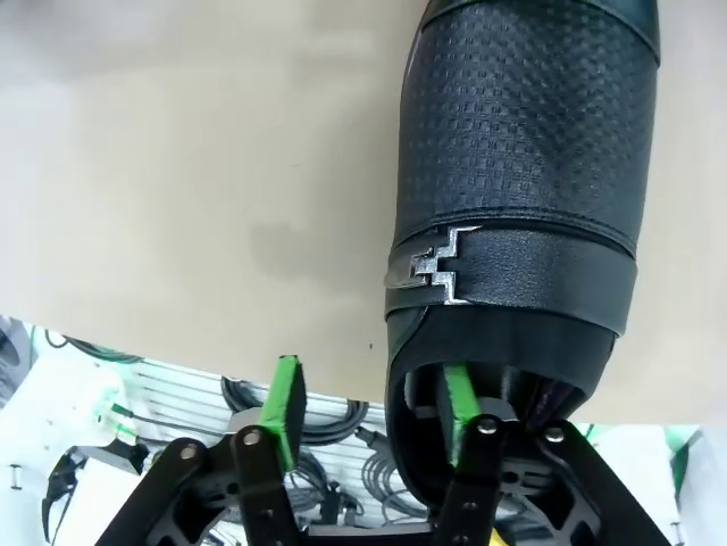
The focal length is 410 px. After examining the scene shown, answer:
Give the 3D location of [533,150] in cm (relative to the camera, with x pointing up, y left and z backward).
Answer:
(3.8, -4.8, -10.6)

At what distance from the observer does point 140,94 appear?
0.17 meters

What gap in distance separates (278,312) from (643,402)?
10.11 inches

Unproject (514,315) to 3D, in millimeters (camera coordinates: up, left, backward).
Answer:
(-8, -40, -105)

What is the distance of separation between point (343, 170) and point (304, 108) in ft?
0.11

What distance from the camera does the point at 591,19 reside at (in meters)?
0.10

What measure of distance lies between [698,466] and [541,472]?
61.2 cm

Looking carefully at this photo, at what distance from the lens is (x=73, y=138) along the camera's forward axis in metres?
0.19

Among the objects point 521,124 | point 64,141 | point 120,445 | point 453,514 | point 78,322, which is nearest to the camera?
point 453,514

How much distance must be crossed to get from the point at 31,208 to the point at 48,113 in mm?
78

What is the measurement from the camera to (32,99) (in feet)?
0.57

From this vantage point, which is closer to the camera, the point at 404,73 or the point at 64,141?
the point at 404,73

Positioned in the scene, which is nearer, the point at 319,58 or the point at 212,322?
the point at 319,58

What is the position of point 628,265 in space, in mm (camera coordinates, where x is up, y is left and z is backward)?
(6, -80, -107)

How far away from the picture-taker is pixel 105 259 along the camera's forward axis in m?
0.23

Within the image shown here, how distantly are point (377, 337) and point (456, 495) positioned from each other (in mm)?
158

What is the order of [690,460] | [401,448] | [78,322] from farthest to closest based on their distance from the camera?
[690,460]
[78,322]
[401,448]

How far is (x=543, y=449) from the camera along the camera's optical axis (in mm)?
91

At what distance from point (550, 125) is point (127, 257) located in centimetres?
24.0

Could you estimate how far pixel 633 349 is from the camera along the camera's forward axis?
0.700ft

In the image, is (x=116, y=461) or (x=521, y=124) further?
(x=116, y=461)

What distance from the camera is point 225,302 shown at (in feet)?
0.77

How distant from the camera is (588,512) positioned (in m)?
0.07
